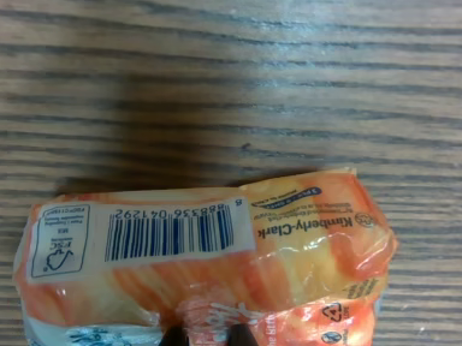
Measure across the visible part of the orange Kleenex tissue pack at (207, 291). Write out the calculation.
Actual span ≈ 7.9 cm
Endpoints: (22, 309), (387, 274)
Span in pixels = √((387 − 22)² + (309 − 274)²) = 367 px
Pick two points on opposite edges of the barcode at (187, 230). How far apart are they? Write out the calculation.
Actual span ≈ 2.8 cm
Endpoints: (108, 239), (232, 226)
Span in pixels = √((232 − 108)² + (239 − 226)²) = 125 px
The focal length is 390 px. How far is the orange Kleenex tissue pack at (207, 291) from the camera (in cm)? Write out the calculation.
Distance = focal length × actual span ÷ span in pixels = 390 × 7.9 ÷ 367 = 8.4 cm
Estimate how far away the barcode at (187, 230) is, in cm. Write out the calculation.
Distance = focal length × actual span ÷ span in pixels = 390 × 2.8 ÷ 125 = 8.7 cm
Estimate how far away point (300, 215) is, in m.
0.087
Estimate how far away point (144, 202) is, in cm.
9.4
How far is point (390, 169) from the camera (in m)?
0.102
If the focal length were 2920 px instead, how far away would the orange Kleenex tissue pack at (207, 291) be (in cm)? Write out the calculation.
Distance = focal length × actual span ÷ span in pixels = 2920 × 7.9 ÷ 367 = 62.9 cm
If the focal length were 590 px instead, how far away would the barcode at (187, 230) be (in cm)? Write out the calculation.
Distance = focal length × actual span ÷ span in pixels = 590 × 2.8 ÷ 125 = 13.2 cm
